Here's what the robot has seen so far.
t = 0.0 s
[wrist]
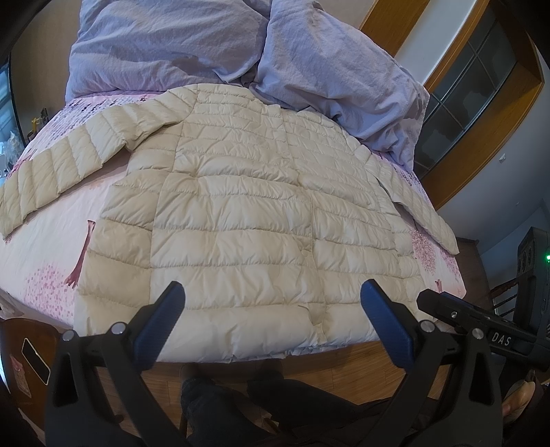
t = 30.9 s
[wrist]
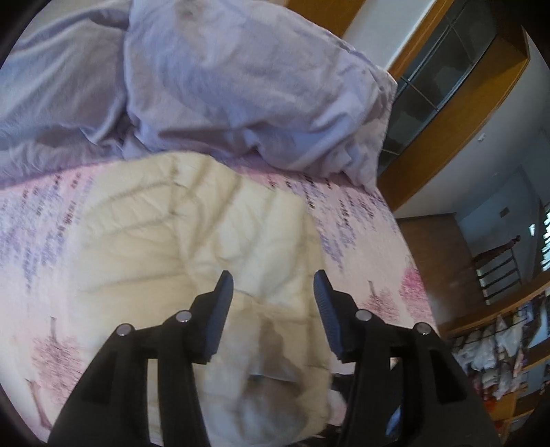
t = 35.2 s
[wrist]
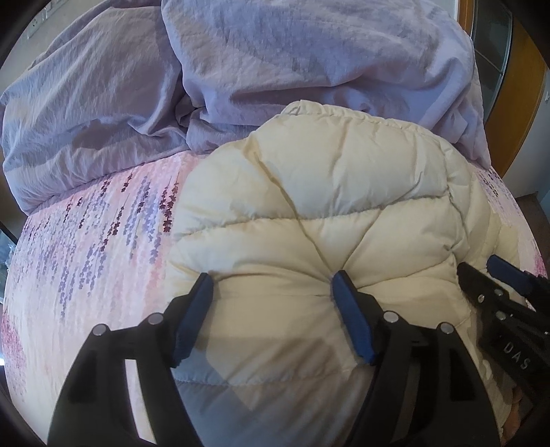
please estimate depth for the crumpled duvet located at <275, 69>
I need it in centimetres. Roughly 20 cm.
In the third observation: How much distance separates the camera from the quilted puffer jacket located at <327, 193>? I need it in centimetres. Roughly 11 cm.
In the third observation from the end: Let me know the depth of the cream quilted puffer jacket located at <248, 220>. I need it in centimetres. Roughly 24 cm.
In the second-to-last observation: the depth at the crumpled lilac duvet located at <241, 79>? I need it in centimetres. Roughly 26 cm.
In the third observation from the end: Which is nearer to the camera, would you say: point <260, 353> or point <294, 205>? Point <260, 353>.
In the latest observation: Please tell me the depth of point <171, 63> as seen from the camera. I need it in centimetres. Roughly 20 cm.
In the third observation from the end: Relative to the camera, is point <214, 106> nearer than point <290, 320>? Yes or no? No.
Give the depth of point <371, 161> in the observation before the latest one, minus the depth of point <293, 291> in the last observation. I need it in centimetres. 38 cm.
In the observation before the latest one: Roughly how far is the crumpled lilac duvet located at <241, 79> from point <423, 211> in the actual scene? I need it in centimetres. Roughly 246 cm.
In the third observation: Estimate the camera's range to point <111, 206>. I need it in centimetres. Roughly 24 cm.
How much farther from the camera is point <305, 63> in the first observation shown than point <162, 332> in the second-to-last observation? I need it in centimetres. 34 cm.
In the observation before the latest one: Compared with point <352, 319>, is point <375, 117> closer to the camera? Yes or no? No.
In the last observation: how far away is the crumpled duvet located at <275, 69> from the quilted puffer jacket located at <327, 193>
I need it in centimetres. Roughly 19 cm.
